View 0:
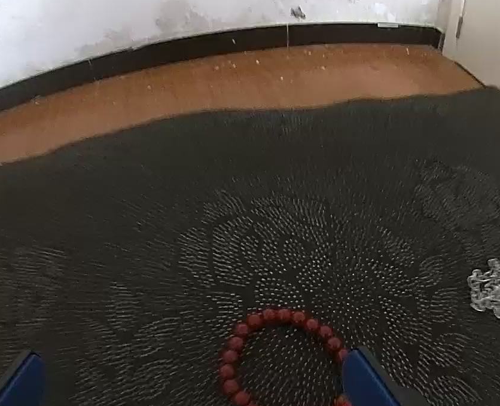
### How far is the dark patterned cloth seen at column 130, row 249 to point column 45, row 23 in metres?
1.296 m

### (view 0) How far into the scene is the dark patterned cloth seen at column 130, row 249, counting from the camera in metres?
0.209 m

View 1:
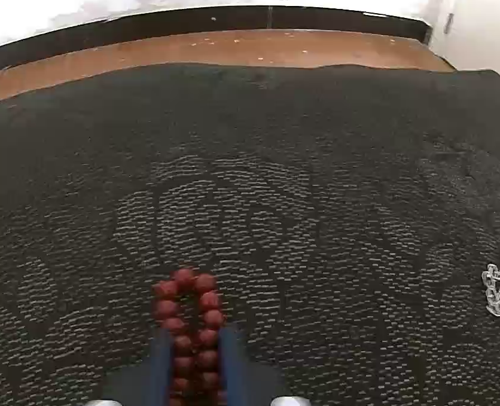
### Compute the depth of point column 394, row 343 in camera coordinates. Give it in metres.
0.129 m

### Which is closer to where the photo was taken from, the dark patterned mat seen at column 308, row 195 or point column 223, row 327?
point column 223, row 327

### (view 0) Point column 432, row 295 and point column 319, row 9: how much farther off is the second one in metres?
1.162 m

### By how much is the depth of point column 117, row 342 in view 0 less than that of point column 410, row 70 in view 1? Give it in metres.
0.123 m

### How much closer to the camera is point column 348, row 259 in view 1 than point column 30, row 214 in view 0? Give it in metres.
0.079 m

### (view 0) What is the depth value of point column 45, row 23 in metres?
1.080 m

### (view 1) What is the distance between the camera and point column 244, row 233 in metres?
0.155 m

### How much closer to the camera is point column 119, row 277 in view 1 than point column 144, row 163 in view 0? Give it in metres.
0.128 m

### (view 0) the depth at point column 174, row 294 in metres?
0.188 m

